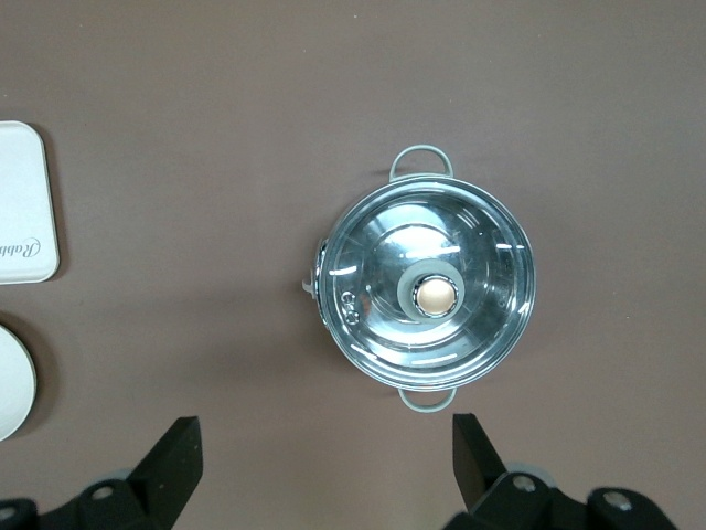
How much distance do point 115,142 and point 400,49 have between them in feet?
1.345

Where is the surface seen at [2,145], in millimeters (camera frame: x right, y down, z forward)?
(-483, -166, 580)

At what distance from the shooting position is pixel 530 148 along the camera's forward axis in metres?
0.583

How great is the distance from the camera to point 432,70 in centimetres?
57.1

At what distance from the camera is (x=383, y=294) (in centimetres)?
56.4

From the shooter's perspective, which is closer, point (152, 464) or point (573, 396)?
point (152, 464)

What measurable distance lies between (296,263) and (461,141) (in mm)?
283

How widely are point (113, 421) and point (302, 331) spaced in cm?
31.6

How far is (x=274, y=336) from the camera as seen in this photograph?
0.614 m

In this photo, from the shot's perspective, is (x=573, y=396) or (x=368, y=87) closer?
(x=368, y=87)

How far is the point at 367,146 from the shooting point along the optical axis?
1.914 feet

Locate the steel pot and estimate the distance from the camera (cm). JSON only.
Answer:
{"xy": [429, 292], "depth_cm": 42.2}

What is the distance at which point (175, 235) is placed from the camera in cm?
59.8

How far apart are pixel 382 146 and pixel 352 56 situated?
0.408 feet

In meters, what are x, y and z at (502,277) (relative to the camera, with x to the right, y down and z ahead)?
(0.174, 0.013, 0.506)

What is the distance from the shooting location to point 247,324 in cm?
61.2

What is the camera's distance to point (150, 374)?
24.43 inches
